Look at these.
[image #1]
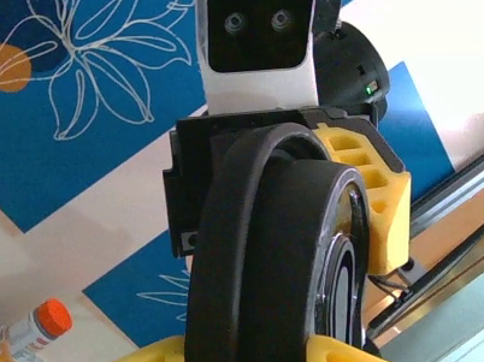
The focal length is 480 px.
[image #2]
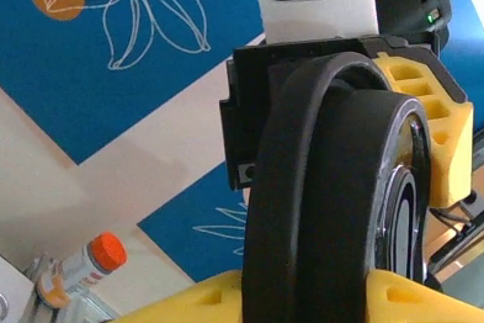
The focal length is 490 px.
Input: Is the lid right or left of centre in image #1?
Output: Left
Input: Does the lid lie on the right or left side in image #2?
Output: Left
